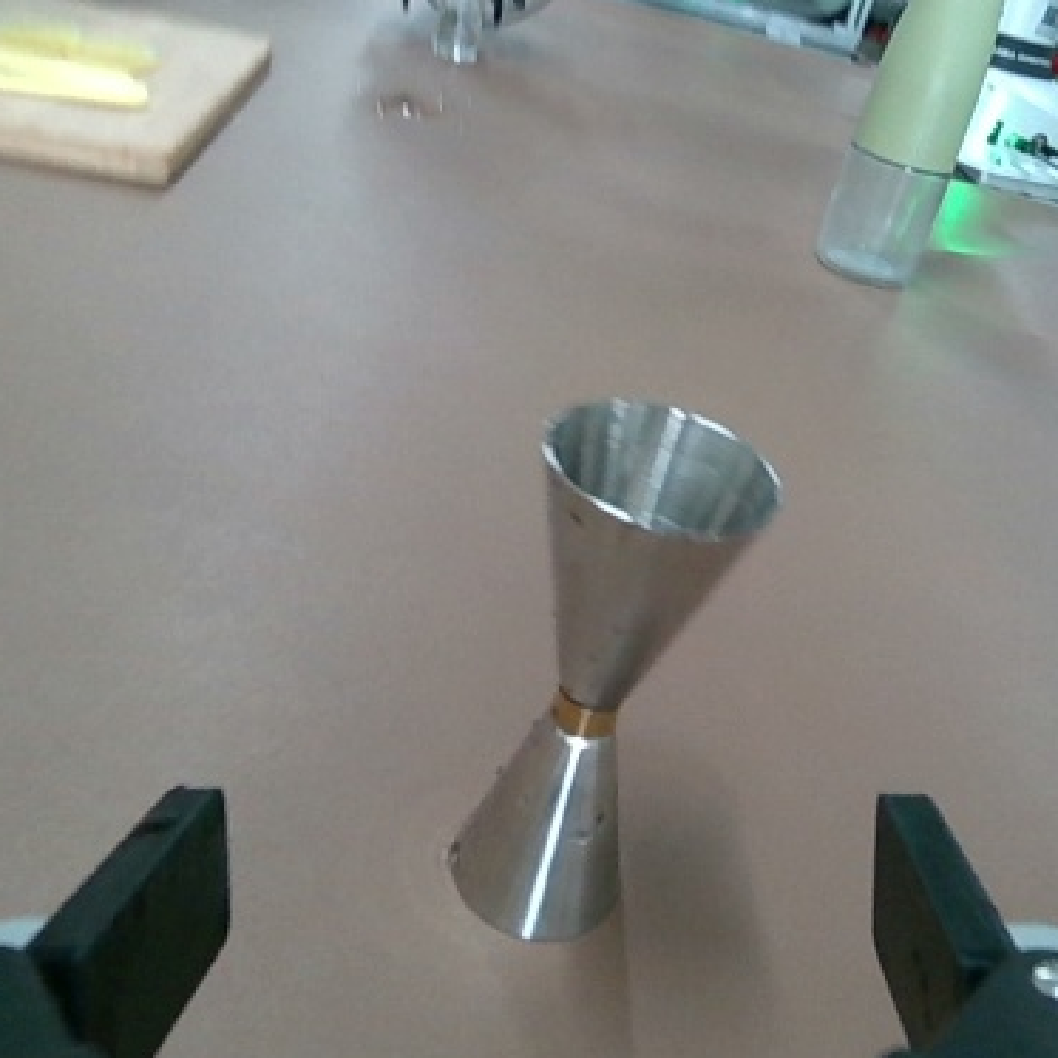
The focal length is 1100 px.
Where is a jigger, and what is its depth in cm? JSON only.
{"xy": [662, 497], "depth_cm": 22.6}
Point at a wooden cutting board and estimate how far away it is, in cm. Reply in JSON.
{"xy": [208, 72], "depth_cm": 74.4}
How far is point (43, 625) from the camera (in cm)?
28.9
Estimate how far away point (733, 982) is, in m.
0.246
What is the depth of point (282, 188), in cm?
62.9
